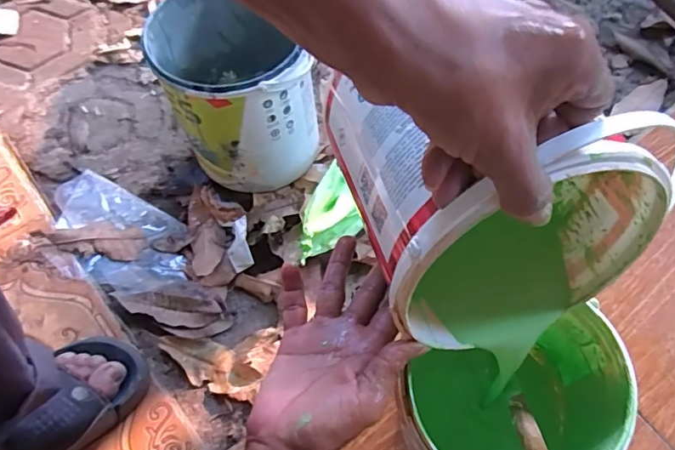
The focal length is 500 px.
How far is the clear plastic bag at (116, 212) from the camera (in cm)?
64.6
